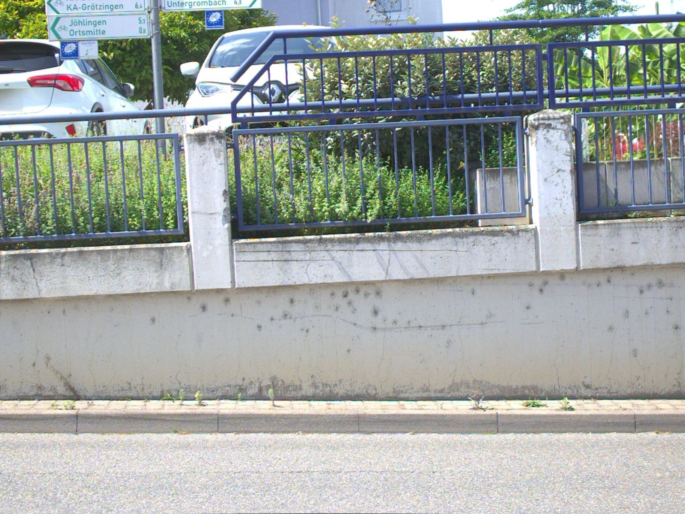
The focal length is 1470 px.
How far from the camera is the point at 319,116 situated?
10823 mm

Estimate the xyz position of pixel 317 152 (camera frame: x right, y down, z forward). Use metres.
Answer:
(-0.19, -0.79, 11.14)

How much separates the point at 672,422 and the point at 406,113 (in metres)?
3.05

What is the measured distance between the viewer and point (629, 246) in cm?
1088

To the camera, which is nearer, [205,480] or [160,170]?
[205,480]

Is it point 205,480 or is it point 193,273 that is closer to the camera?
point 205,480

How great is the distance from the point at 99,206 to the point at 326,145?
2.11m

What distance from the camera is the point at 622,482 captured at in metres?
8.75

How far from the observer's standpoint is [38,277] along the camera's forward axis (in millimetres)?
10725

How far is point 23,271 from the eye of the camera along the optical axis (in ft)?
35.1

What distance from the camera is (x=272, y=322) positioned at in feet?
35.7

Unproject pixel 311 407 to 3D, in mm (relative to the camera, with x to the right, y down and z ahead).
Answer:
(-232, 1092, 10738)

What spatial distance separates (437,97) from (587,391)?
97.4 inches

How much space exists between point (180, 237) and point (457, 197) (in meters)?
2.13

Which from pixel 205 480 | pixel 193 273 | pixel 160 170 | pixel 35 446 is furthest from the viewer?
pixel 160 170

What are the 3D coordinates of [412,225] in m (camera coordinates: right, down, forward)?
(0.52, -0.24, 10.95)

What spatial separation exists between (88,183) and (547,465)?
172 inches

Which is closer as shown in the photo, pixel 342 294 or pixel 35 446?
pixel 35 446

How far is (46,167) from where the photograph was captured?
11.0 m

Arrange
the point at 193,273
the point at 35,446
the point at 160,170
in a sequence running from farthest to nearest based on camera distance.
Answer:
the point at 160,170
the point at 193,273
the point at 35,446

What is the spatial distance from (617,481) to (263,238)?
3444 millimetres

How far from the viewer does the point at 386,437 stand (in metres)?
10.4

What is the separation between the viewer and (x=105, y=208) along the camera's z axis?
11.0m
